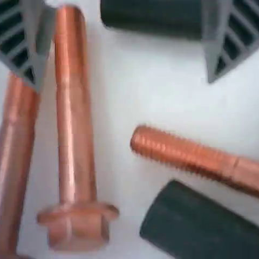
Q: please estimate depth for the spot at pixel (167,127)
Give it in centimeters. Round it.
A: 17 centimeters
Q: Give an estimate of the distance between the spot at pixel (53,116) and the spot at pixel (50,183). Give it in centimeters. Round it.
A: 5 centimeters
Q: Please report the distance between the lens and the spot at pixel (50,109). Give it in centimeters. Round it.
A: 17 centimeters
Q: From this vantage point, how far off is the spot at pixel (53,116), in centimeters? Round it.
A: 17 centimeters
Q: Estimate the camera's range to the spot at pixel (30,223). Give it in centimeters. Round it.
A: 19 centimeters
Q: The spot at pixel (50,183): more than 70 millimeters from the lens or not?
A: Yep
